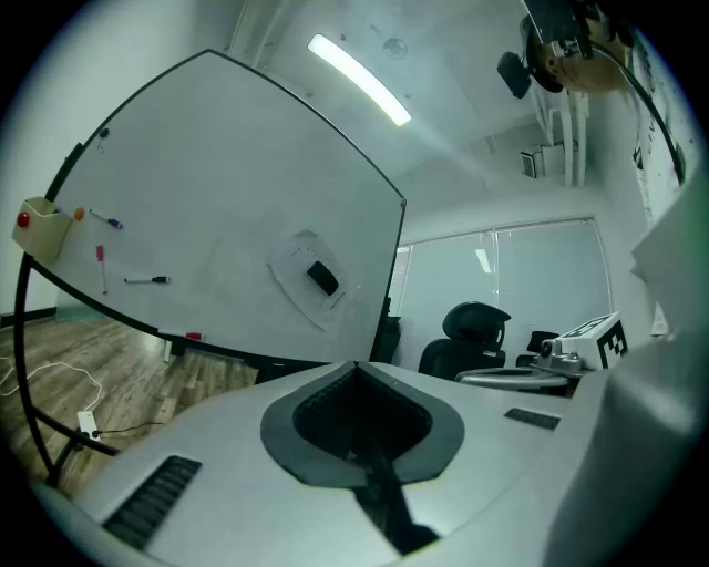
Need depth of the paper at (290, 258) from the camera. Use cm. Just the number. 47.4
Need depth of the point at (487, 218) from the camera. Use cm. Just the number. 172.2
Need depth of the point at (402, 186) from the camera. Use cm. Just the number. 241.8
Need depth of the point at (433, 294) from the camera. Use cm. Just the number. 207.7
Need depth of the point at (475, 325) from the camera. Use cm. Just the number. 56.6
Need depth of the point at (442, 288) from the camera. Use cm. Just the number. 201.0
